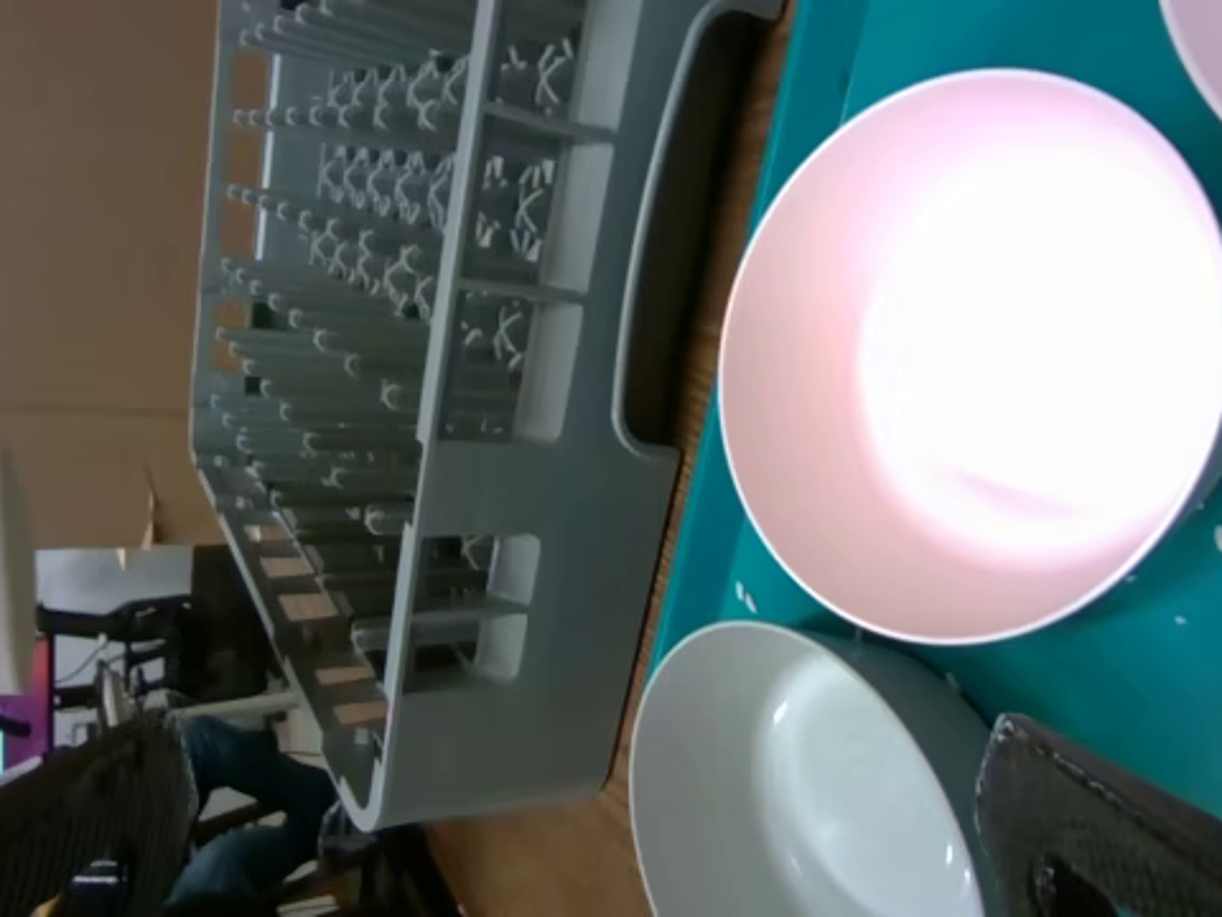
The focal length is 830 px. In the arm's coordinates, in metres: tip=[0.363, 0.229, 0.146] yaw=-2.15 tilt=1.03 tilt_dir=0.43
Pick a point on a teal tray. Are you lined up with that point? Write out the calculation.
Teal tray: pixel (1218, 676)
Going straight down, the gripper lands at: (1137, 632)
Gap right in the picture ≈ 0.014 m
Gap up in the picture ≈ -0.007 m
Picture right, in the arm's axes = (cos(yaw), sin(yaw)) = (cos(-2.15), sin(-2.15)) = (-0.547, -0.837)
Picture up, in the arm's axes = (-sin(yaw), cos(yaw)) = (0.837, -0.547)
Move = gap right × picture right + gap up × picture up = 0.014 × (-0.547, -0.837) + (-0.007) × (0.837, -0.547) = (-0.014, -0.008) m
Goal = tip + move = (0.363, 0.229) + (-0.014, -0.008) = (0.349, 0.221) m
Distance to move = √((-0.014)² + (-0.008)²) = 0.016 m
Lined up (within 0.02 m)? 0.016 < 0.02, so yes
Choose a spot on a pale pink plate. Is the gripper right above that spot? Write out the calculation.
Pale pink plate: pixel (986, 378)
Going straight down, the gripper lands at: (1137, 632)
Gap right in the picture ≈ -0.027 m
Gap up in the picture ≈ 0.058 m
Picture right, in the arm's axes = (cos(yaw), sin(yaw)) = (cos(-2.15), sin(-2.15)) = (-0.547, -0.837)
Picture up, in the arm's axes = (-sin(yaw), cos(yaw)) = (0.837, -0.547)
Move = gap right × picture right + gap up × picture up = -0.027 × (-0.547, -0.837) + 0.058 × (0.837, -0.547) = (0.063, -0.009) m
Goal = tip + move = (0.363, 0.229) + (0.063, -0.009) = (0.426, 0.220) m
Distance to move = √(0.063² + (-0.009)²) = 0.064 m
Lined up (within 0.02 m)? 0.064 ≥ 0.02, so no
